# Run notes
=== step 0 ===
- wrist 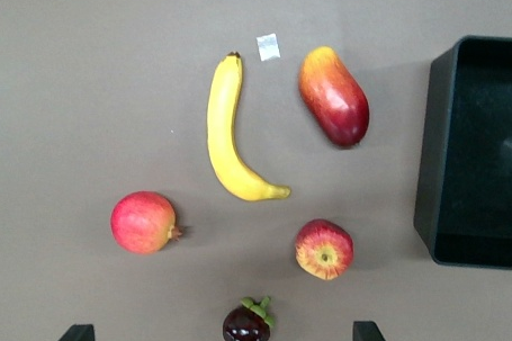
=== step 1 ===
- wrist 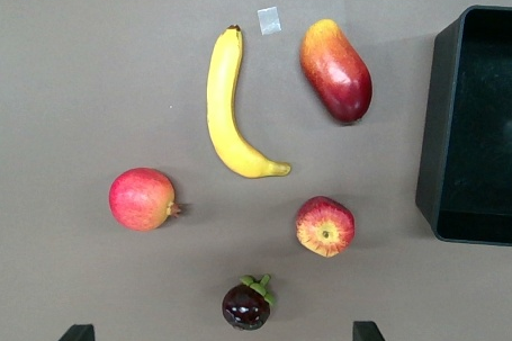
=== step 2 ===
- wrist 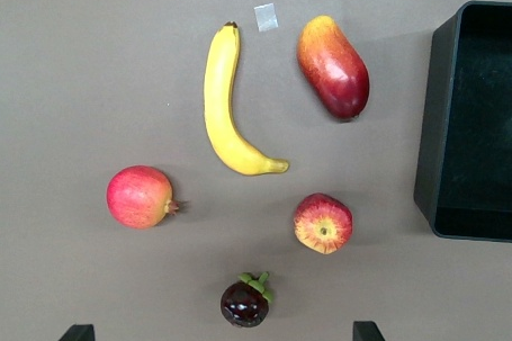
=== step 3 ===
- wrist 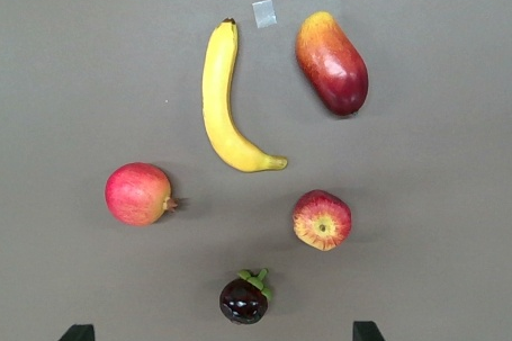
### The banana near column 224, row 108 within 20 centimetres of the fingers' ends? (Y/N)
N

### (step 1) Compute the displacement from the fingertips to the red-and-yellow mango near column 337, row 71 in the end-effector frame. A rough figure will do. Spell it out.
ten centimetres to the right, fourteen centimetres up, thirty-three centimetres forward

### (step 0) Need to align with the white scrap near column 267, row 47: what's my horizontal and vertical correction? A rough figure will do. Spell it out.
three centimetres to the right, eighteen centimetres up

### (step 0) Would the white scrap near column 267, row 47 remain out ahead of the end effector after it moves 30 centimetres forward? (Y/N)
Y

